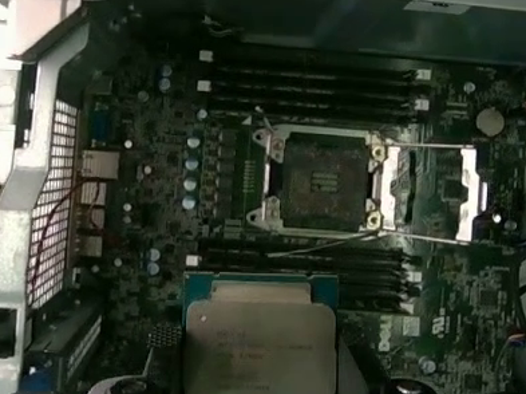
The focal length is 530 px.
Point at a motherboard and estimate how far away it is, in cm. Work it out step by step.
Pixel: (237, 157)
Endpoints: (79, 200), (520, 232)
Apparent span = √((520 - 79)² + (232 - 200)²) = 442 px
True span ≈ 30.2 cm
Distance = focal length × true span / apparent span = 530 × 30.2 / 442 = 36.2 cm
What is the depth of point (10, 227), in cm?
21.2
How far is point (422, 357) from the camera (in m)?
0.365
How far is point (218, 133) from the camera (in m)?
0.365
